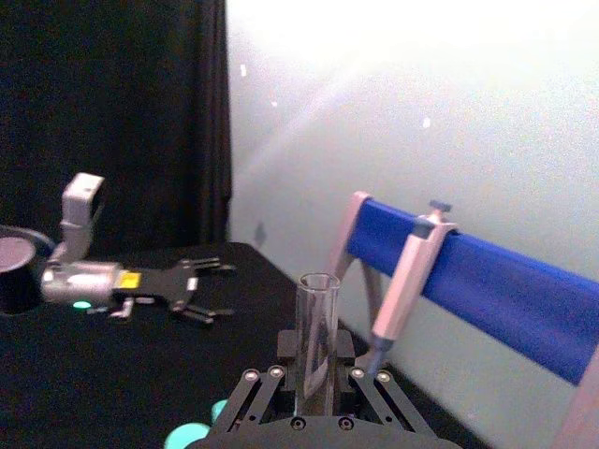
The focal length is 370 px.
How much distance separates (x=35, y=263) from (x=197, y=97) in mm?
702

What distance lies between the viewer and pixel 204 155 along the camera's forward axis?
3.428 feet

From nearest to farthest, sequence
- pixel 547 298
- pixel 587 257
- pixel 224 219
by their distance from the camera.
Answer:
1. pixel 547 298
2. pixel 587 257
3. pixel 224 219

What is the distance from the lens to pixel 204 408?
17.90 inches

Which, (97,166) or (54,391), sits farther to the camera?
(97,166)

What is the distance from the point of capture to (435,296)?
1.105ft

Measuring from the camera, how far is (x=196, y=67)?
0.987m

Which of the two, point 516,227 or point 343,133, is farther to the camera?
point 343,133

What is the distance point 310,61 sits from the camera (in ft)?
2.281

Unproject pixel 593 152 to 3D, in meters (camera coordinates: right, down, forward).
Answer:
(0.268, -0.066, 0.330)

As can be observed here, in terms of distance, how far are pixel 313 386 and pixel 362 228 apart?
12.02 inches

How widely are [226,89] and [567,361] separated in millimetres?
997

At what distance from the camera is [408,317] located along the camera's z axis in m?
0.345

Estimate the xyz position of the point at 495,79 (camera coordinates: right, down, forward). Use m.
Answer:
(0.217, -0.160, 0.400)

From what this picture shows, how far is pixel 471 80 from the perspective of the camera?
42.4cm

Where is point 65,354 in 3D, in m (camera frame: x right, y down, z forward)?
(-0.331, 0.187, 0.523)

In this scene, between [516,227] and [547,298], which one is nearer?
[547,298]

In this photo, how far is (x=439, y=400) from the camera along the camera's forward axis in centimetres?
49.6

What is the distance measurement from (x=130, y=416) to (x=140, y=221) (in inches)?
26.64

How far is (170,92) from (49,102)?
0.278 m

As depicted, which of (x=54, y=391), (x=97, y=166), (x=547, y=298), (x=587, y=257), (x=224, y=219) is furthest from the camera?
(x=224, y=219)

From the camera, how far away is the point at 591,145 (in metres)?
0.330

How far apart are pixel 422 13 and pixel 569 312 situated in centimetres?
40.3
